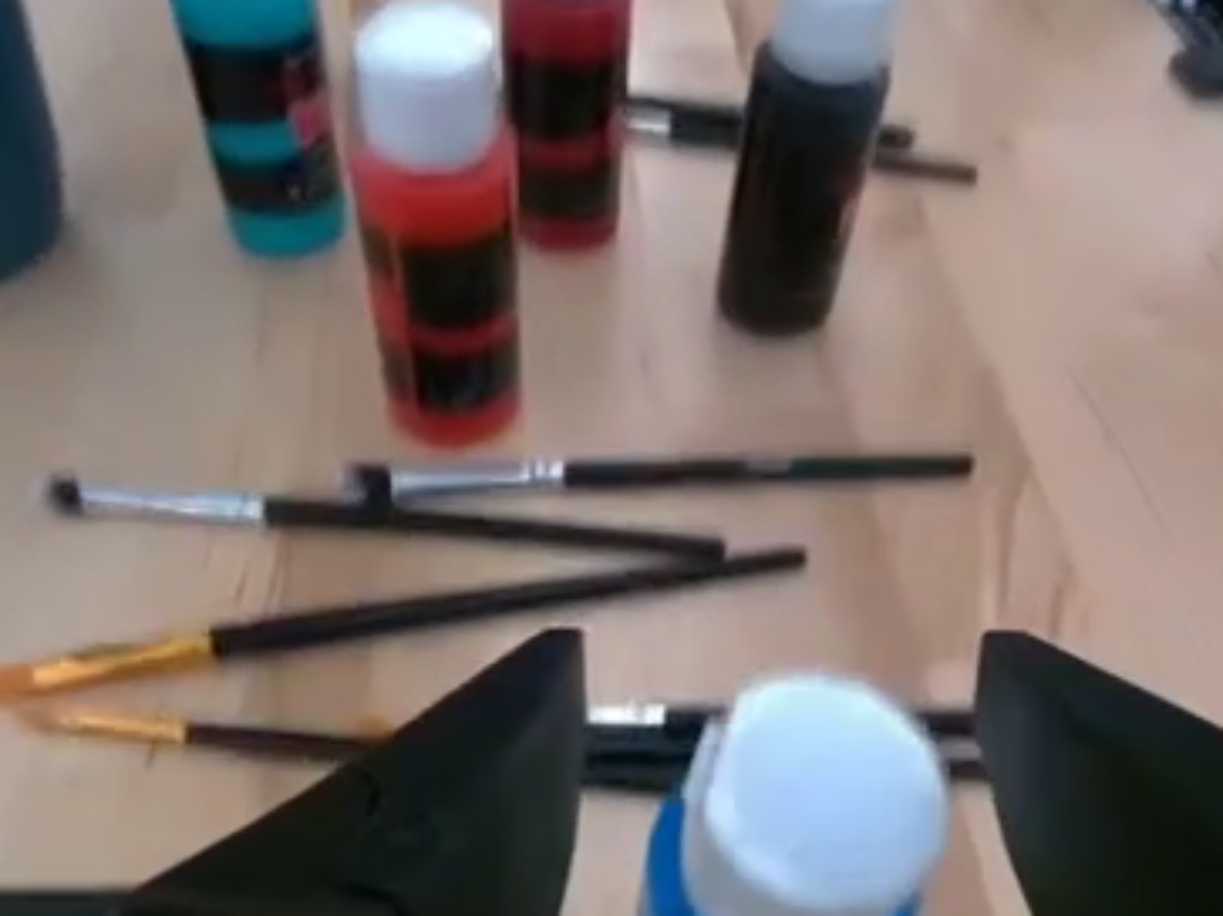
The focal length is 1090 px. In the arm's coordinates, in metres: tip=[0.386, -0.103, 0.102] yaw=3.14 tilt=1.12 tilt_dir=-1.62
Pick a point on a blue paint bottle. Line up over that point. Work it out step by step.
Blue paint bottle: at (779, 843)
Where the gripper would land: (779, 724)
Gap right in the image: about -0.001 m
Gap up in the image: about -0.013 m
Image right, in the arm's axes = (cos(yaw), sin(yaw)) = (cos(3.14), sin(3.14)) = (-1.000, 0.002)
Image up, in the arm's axes = (-sin(yaw), cos(yaw)) = (-0.002, -1.000)
Move = gap right * image right + gap up * image up = -0.001 * (-1.000, 0.002) + (-0.013) * (-0.002, -1.000) = (0.001, 0.013) m
Goal = tip + move = (0.386, -0.103) + (0.001, 0.013) = (0.387, -0.090) m
Distance to move = sqrt(0.001^2 + 0.013^2) = 0.013 m
Already lined up (within 0.02 m)? 0.013 < 0.02, so yes
